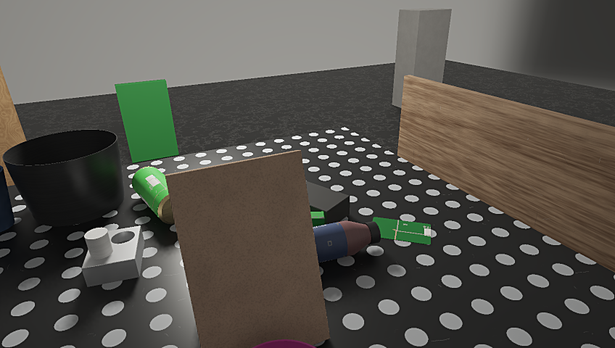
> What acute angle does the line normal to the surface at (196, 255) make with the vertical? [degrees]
71
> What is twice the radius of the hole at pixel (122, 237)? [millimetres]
30
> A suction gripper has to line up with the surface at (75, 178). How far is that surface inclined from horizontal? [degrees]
86
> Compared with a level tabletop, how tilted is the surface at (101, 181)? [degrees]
84
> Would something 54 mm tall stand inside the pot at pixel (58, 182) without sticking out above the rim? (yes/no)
yes
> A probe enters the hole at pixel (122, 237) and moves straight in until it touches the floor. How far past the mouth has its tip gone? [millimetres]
15
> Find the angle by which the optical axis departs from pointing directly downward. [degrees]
65
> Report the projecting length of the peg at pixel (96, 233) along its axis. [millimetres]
30
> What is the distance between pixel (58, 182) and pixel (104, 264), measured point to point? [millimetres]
179
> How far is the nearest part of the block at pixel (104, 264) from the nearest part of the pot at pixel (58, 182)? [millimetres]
89
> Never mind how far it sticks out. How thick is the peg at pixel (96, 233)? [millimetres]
26
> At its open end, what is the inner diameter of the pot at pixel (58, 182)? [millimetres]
156
